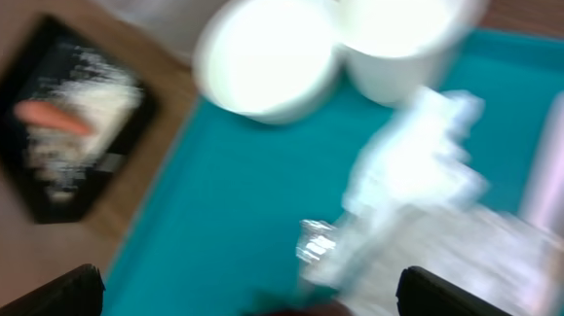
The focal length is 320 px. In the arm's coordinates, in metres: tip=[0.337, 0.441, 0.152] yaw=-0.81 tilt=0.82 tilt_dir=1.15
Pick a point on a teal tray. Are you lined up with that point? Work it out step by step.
Teal tray: at (255, 176)
Going straight down, the gripper lands at: (327, 274)
Gap right in the image ≈ -0.057 m
Gap up in the image ≈ 0.081 m
Image right, in the arm's axes = (cos(yaw), sin(yaw)) = (cos(-0.81), sin(-0.81)) = (0.689, -0.724)
Image up, in the arm's axes = (-sin(yaw), cos(yaw)) = (0.724, 0.689)
Move = gap right × image right + gap up × image up = -0.057 × (0.689, -0.724) + 0.081 × (0.724, 0.689) = (0.019, 0.097) m
Goal = tip + move = (0.337, 0.441) + (0.019, 0.097) = (0.356, 0.538) m
Distance to move = √(0.019² + 0.097²) = 0.099 m
Lined up (within 0.02 m)? 0.099 ≥ 0.02, so no
